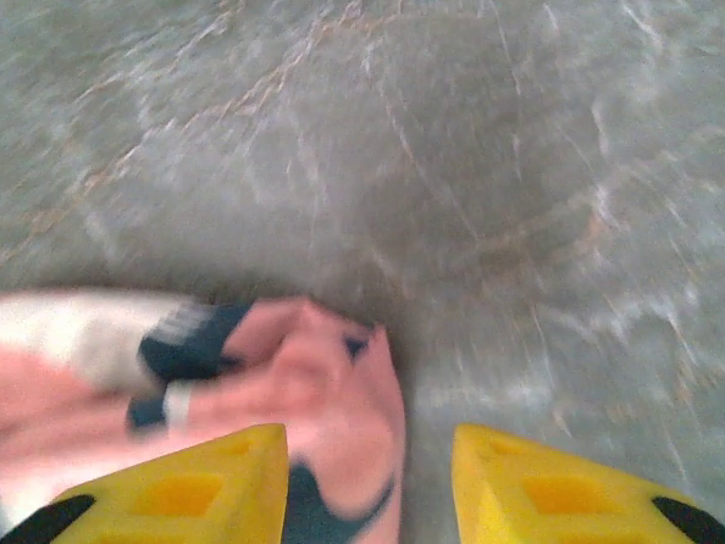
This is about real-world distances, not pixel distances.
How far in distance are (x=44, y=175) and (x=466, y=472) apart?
13.8cm

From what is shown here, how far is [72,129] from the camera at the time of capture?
130 millimetres

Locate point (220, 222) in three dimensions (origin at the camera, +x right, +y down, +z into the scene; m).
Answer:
(-0.039, -0.013, 0.130)

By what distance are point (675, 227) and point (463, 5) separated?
68 millimetres

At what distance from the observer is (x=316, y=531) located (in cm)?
11.6

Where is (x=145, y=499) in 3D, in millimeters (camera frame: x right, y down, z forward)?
(-31, 32, 68)

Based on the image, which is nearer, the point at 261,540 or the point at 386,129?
the point at 261,540

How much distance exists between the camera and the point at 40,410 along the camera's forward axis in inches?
5.13

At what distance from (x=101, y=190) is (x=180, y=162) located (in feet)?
0.089

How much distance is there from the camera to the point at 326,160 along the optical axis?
0.118 metres

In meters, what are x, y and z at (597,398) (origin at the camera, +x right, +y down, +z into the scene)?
(0.062, 0.033, 0.124)

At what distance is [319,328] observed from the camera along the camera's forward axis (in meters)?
0.122

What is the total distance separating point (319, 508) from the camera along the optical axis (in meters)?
0.115

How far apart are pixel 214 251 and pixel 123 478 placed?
0.074 metres

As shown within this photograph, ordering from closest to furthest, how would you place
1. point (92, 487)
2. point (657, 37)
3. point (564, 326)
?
point (92, 487) < point (657, 37) < point (564, 326)

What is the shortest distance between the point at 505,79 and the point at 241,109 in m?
0.063

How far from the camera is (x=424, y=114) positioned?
0.358ft

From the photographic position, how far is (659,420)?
0.402ft

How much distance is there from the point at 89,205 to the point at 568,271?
0.132 meters

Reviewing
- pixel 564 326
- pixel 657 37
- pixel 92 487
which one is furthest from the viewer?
pixel 564 326

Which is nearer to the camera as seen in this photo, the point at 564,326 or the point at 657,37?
the point at 657,37

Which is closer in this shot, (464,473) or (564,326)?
(464,473)

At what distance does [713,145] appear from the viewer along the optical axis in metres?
0.099
